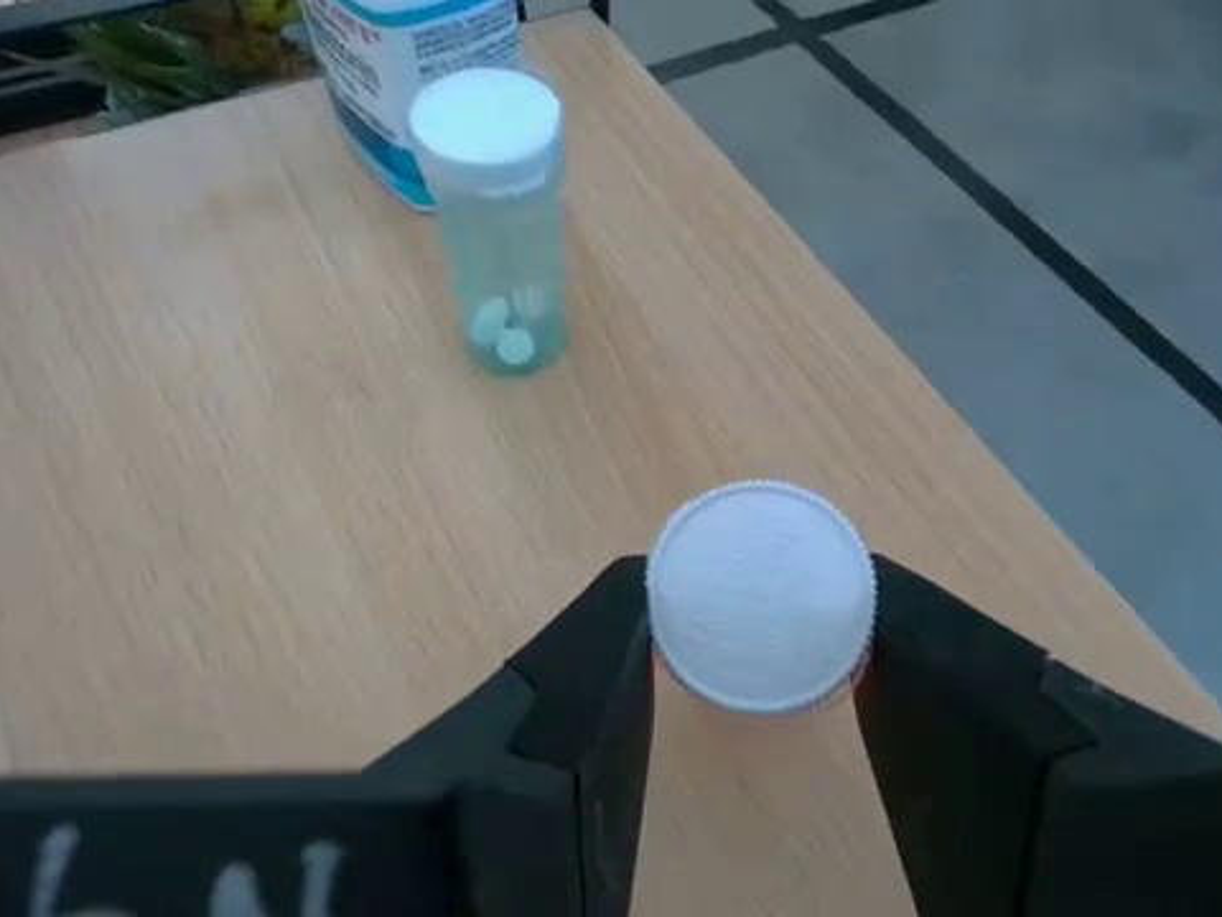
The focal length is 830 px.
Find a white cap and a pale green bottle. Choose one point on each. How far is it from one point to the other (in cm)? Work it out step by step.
White cap: pixel (759, 592), depth ≈ 9.2 cm
Pale green bottle: pixel (497, 243), depth ≈ 15.2 cm
Difference across the image ≈ 6.9 cm
Depth difference = 15.2 - 9.2 = 6.0 cm
Distance = √(difference across the image² + depth difference²) = √(6.9² + 6.0²) = 9.1 cm
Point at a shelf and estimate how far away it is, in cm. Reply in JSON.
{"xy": [182, 459], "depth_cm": 17.0}
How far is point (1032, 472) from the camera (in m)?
1.41
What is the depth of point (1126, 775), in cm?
5.6
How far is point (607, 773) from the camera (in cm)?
7.0
